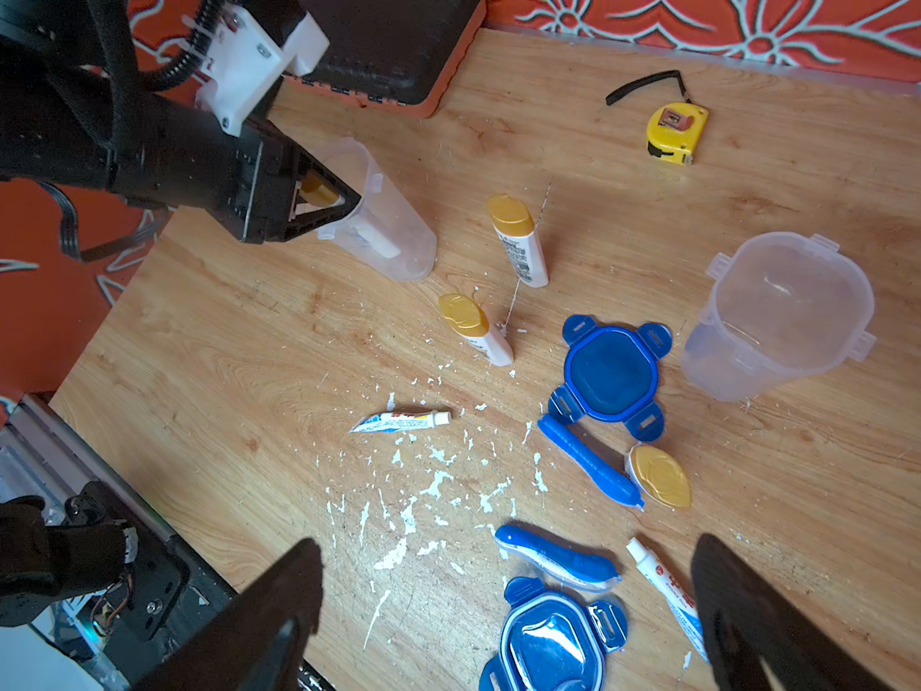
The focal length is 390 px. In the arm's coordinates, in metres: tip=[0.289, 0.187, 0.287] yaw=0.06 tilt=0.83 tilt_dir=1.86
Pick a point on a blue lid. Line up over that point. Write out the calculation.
Blue lid: pixel (558, 643)
Going straight down, the gripper lands at: (581, 504)
Error right in the image ≈ -0.024 m
Error up in the image ≈ -0.099 m
Image right, in the arm's axes = (cos(yaw), sin(yaw)) = (cos(0.06), sin(0.06)) = (0.998, 0.060)
Image up, in the arm's axes = (-sin(yaw), cos(yaw)) = (-0.060, 0.998)
Move = error right × image right + error up × image up = -0.024 × (0.998, 0.060) + (-0.099) × (-0.060, 0.998) = (-0.018, -0.100) m
Goal = tip + move = (0.289, 0.187) + (-0.018, -0.100) = (0.271, 0.087) m
Distance to move = √((-0.018)² + (-0.100)²) = 0.102 m
Lined up to begin with (within 0.02 m)? 0.102 ≥ 0.02, so no
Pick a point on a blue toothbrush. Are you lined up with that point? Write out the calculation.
Blue toothbrush: pixel (558, 559)
Going straight down, the gripper lands at: (581, 504)
Error right in the image ≈ -0.020 m
Error up in the image ≈ -0.040 m
Image right, in the arm's axes = (cos(yaw), sin(yaw)) = (cos(0.06), sin(0.06)) = (0.998, 0.060)
Image up, in the arm's axes = (-sin(yaw), cos(yaw)) = (-0.060, 0.998)
Move = error right × image right + error up × image up = -0.020 × (0.998, 0.060) + (-0.040) × (-0.060, 0.998) = (-0.018, -0.041) m
Goal = tip + move = (0.289, 0.187) + (-0.018, -0.041) = (0.271, 0.146) m
Distance to move = √((-0.018)² + (-0.041)²) = 0.045 m
Lined up (within 0.02 m)? 0.045 ≥ 0.02, so no
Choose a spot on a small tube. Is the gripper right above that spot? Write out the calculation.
Small tube: pixel (668, 589)
Going straight down, the gripper lands at: (581, 504)
Error right in the image ≈ 0.064 m
Error up in the image ≈ -0.054 m
Image right, in the arm's axes = (cos(yaw), sin(yaw)) = (cos(0.06), sin(0.06)) = (0.998, 0.060)
Image up, in the arm's axes = (-sin(yaw), cos(yaw)) = (-0.060, 0.998)
Move = error right × image right + error up × image up = 0.064 × (0.998, 0.060) + (-0.054) × (-0.060, 0.998) = (0.067, -0.050) m
Goal = tip + move = (0.289, 0.187) + (0.067, -0.050) = (0.356, 0.137) m
Distance to move = √(0.067² + (-0.050)²) = 0.084 m
Lined up (within 0.02 m)? 0.084 ≥ 0.02, so no
